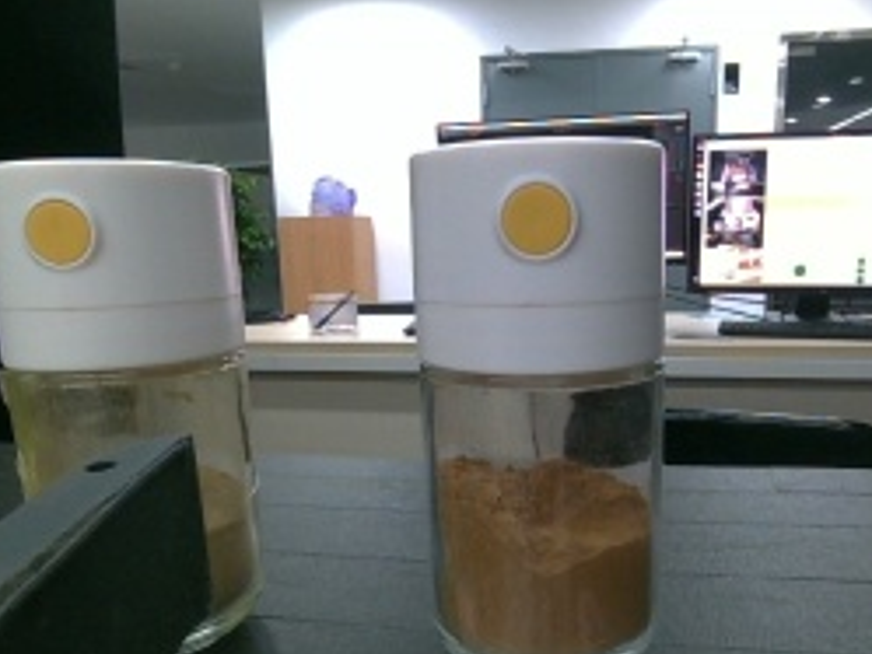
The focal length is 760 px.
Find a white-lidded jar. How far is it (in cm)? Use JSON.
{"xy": [537, 211], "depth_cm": 15.0}
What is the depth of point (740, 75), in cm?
412.7
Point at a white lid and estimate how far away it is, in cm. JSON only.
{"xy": [110, 229], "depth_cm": 17.1}
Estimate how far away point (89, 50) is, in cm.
136.3
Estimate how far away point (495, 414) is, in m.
0.164
